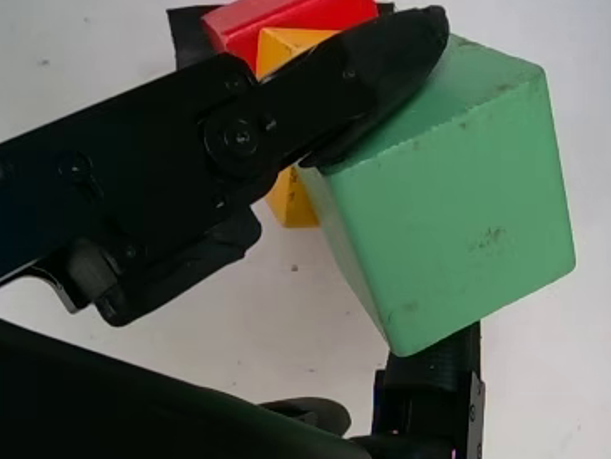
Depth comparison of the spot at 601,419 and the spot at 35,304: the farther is the spot at 601,419.
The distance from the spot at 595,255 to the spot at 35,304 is 26.9 centimeters.
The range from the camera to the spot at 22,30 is 23.2 centimeters.
